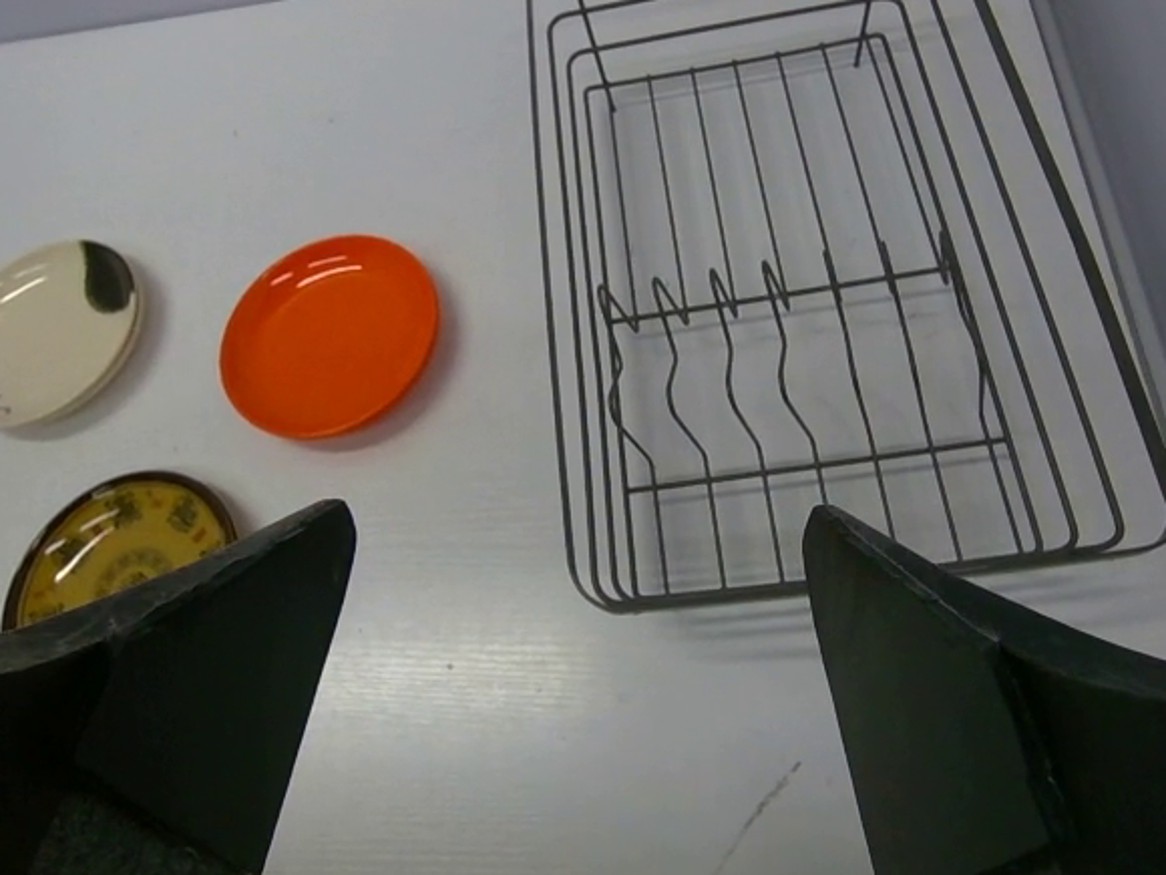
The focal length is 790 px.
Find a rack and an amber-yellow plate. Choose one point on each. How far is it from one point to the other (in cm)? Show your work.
Rack: at (825, 286), depth ≈ 48.4 cm
Amber-yellow plate: at (141, 526), depth ≈ 49.3 cm
Offset across the image ≈ 45.2 cm
Depth offset = 49.3 - 48.4 = 0.9 cm
Straight-line distance = √(offset across the image² + depth offset²) = √(45.2² + 0.9²) = 45.2 cm
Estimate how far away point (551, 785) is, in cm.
40.8
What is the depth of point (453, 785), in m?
0.415
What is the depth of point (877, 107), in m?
0.531
